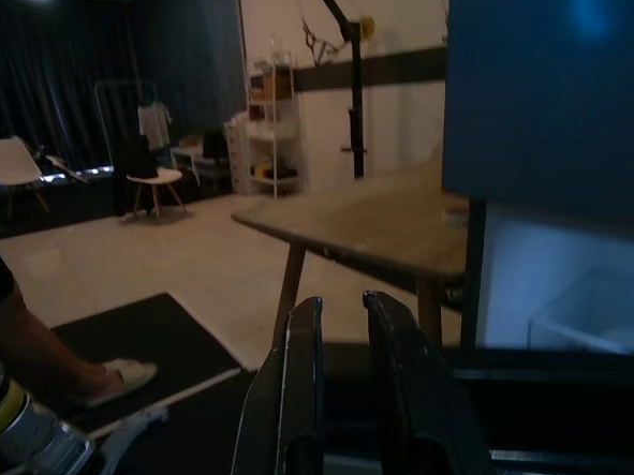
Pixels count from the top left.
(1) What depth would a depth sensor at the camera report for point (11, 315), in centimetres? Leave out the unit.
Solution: 105.0
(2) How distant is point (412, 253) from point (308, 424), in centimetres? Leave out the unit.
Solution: 80.3
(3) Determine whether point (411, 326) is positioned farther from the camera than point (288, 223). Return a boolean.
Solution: False
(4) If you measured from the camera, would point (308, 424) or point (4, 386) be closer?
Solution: point (308, 424)
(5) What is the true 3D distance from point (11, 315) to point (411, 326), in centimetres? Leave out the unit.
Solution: 124.6
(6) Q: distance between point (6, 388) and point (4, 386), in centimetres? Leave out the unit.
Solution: 0.4
